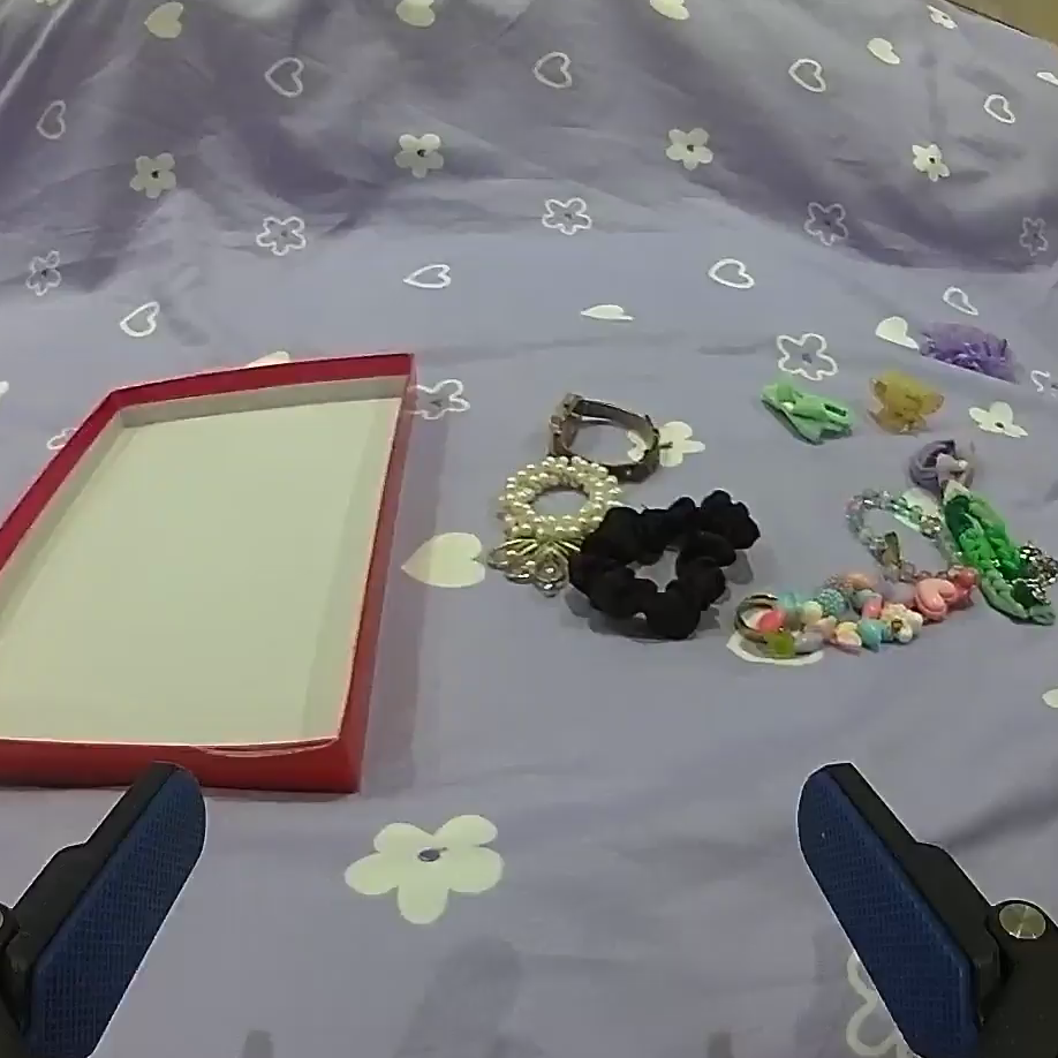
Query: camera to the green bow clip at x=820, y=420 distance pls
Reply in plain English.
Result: Along the camera's viewing axis, the green bow clip at x=820, y=420 is 14.5in out.
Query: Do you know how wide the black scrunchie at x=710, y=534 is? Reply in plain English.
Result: The breadth of the black scrunchie at x=710, y=534 is about 2.3in.
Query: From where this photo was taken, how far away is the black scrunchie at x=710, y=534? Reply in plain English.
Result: The black scrunchie at x=710, y=534 is at a depth of 11.0in.
